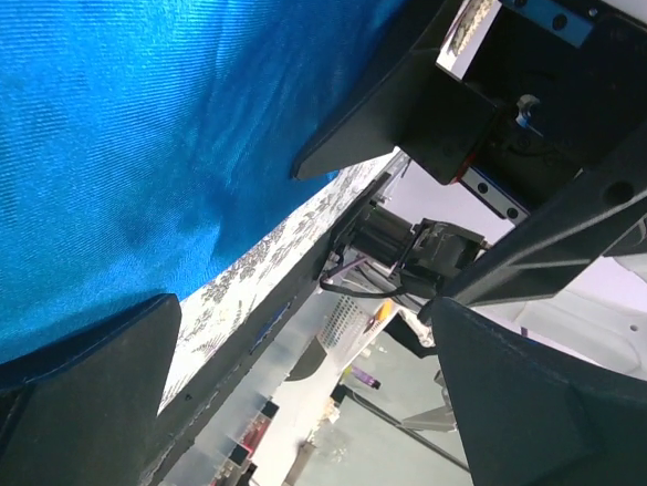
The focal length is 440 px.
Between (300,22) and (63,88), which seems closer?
(63,88)

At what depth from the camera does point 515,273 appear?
0.19 m

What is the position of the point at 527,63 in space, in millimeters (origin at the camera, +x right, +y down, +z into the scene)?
(93, -81, 201)

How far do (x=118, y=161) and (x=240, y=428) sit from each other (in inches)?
24.67

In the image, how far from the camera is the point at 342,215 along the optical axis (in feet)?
1.47

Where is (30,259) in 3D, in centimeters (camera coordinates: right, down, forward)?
(-5.8, 0.3, 8.3)

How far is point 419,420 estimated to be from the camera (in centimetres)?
113.2

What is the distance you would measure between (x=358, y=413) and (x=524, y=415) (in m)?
3.09

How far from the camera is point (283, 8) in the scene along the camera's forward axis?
12.1cm

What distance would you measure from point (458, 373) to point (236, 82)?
0.10 metres

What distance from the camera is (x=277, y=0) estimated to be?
0.381 ft

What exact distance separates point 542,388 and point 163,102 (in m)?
0.10

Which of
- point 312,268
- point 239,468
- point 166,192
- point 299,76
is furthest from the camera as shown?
point 239,468

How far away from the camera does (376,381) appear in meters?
2.98

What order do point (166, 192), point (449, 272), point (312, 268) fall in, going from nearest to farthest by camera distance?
point (166, 192), point (312, 268), point (449, 272)

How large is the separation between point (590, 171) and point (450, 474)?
3.22 metres

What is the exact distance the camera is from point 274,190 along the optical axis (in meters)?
0.20

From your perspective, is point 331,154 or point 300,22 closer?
point 300,22

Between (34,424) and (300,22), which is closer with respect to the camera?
(34,424)

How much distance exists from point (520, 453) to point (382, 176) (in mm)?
497

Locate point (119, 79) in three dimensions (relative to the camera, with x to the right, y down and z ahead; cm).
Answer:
(-3.9, -3.1, 8.1)

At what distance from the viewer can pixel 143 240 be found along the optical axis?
0.12 metres

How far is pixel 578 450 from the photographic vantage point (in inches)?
2.74
